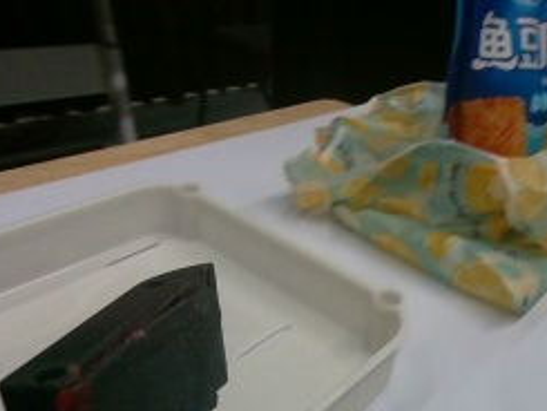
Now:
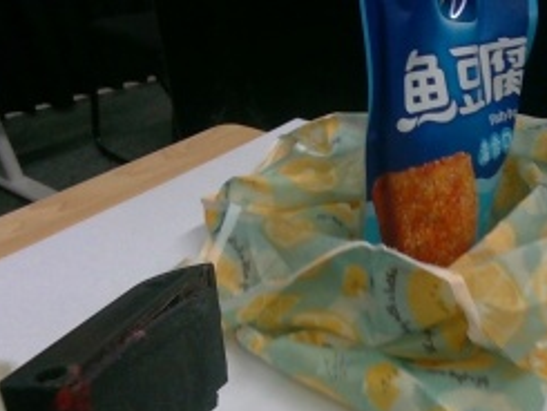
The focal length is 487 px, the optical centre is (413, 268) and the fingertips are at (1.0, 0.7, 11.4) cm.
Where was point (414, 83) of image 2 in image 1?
[487, 36]
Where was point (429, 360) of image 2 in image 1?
[474, 237]
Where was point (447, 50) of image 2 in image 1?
[515, 18]
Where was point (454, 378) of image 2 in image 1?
[491, 246]
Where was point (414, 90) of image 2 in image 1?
[487, 41]
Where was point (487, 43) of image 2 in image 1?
out of view
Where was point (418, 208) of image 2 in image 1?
[480, 134]
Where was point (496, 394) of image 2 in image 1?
[522, 261]
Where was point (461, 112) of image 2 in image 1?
[519, 66]
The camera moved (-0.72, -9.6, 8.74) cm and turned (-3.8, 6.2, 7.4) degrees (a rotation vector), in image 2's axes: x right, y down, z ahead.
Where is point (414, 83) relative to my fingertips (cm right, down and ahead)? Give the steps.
Match in image 1: (487, 36)
Lens distortion: small
Corrected for the turn = (487, 36) rotated by (3.8, -6.2, -7.4) degrees = (402, -8)
Shift in y = -8 - 83 = -91 px
Pixels from centre = -8 - 268 = -276 px
Depth = (focal length · move down - pixels from centre · move ahead) / shift = (487 · (-9.6) - (-276) · 8.74) / (-91) = (-4675.2 - (-2412.24)) / (-91) = -2262.96 / (-91) = 24.9 cm
Right of the camera = (x - centre x) · depth / focal length = (414 - 413) · 24.9 / 487 = 0.1 cm
Down from the camera = (y - centre y) · depth / focal length = (83 - 268) · 24.9 / 487 = -9.5 cm
From the fingertips = (right, down, depth) - fingertips = (0.1, -9.5, 24.9) - (1.0, 0.7, 11.4) = (-0.9, -10.2, 13.5) cm
Between the fingers? no
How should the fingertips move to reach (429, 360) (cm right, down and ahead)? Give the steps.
Match in image 1: (474, 237)
Lens distortion: small
Corrected for the turn = (474, 237) rotated by (3.8, -6.2, -7.4) degrees = (415, 201)
Shift in y = 201 - 360 = -159 px
Pixels from centre = 201 - 268 = -67 px
Depth = (focal length · move down - pixels from centre · move ahead) / shift = (487 · (-9.6) - (-67) · 8.74) / (-159) = (-4675.2 - (-585.58)) / (-159) = -4089.62 / (-159) = 25.7 cm
Right of the camera = (x - centre x) · depth / focal length = (429 - 413) · 25.7 / 487 = 0.8 cm
Down from the camera = (y - centre y) · depth / focal length = (360 - 268) · 25.7 / 487 = 4.9 cm
From the fingertips = (right, down, depth) - fingertips = (0.8, 4.9, 25.7) - (1.0, 0.7, 11.4) = (-0.2, 4.2, 14.3) cm
Between the fingers? no
